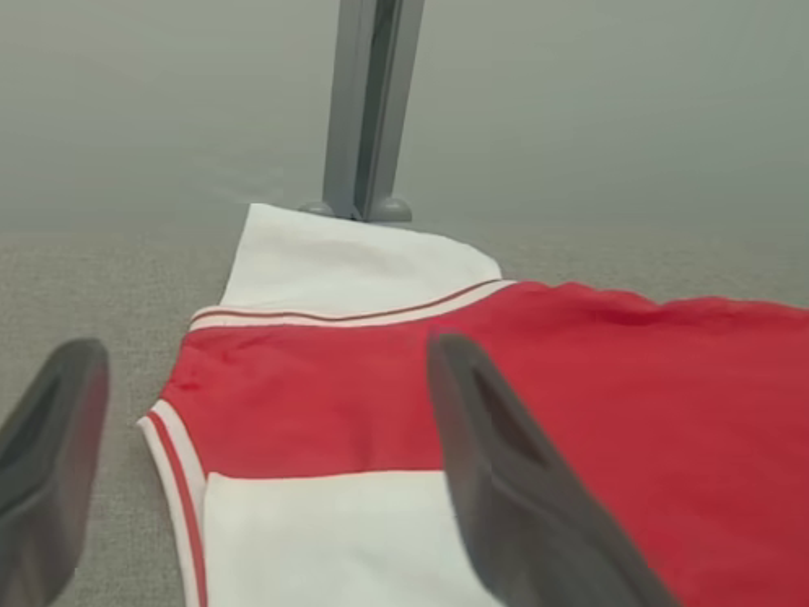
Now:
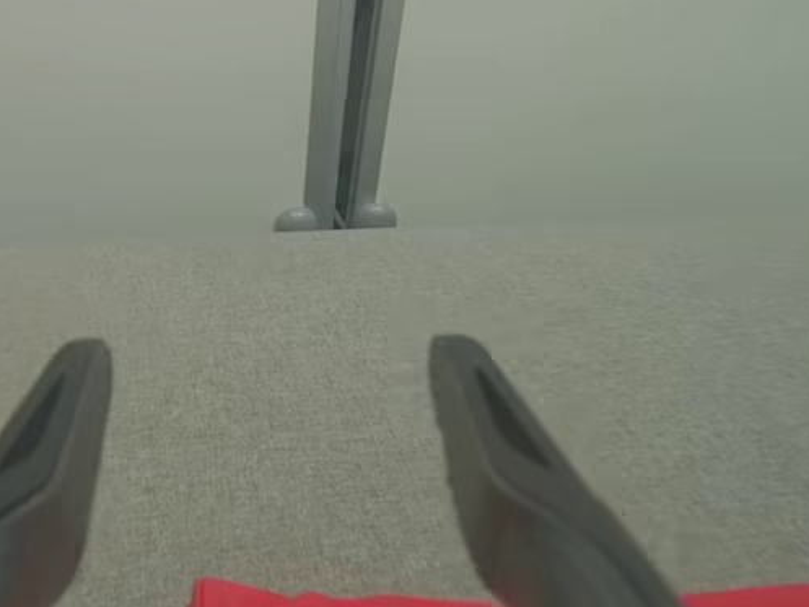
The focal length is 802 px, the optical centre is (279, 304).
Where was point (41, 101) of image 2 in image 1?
[75, 97]
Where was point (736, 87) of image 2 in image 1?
[748, 95]
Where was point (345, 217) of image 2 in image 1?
[362, 211]
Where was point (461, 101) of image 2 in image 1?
[477, 104]
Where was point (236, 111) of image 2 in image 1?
[260, 109]
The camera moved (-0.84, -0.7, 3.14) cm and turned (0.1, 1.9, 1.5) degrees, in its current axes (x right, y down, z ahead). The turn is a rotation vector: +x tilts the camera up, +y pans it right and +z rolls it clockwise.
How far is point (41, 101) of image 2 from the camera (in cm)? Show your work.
Match in image 1: (75, 97)
Lens distortion: small
Without the rotation = (75, 97) rotated by (-0.1, -1.9, -1.5) degrees = (41, 102)
Disparity in y = 102 - 101 = 1 px, too small to triangulate
Depth ~ 64.4 cm
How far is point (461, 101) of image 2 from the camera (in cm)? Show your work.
Match in image 1: (477, 104)
Lens distortion: small
Without the rotation = (477, 104) rotated by (-0.1, -1.9, -1.5) degrees = (444, 102)
Disparity in x = 444 - 461 = -17 px
Pixels from centre = 444 - 279 = 165 px
Depth = (focal length * move right - pixels from centre * move ahead) / disparity = (802 * (-0.84) - 165 * 3.14) / (-17) = (-673.68 - 518.1) / (-17) = -1191.78 / (-17) = 70.1 cm
